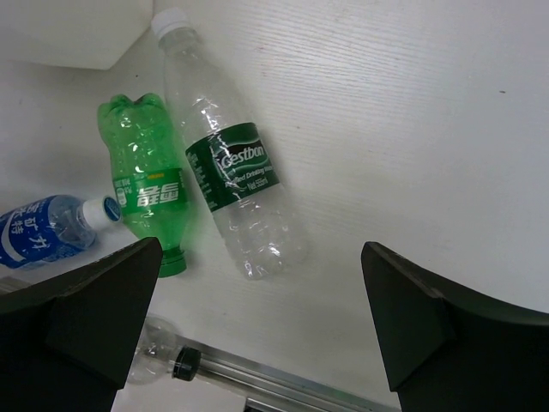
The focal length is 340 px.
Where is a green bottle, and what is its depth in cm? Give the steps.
Location: (135, 129)
Edge pixels: (128, 98), (173, 274)
Apparent size = √((173 − 128)² + (274 − 98)²) = 182 px
Physical size ≈ 15.7 cm
Distance = focal length × physical size ÷ apparent size = 340 × 15.7 ÷ 182 = 29.3 cm
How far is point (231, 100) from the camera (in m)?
0.273
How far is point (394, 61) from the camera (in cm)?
27.6
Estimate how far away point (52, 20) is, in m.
0.223
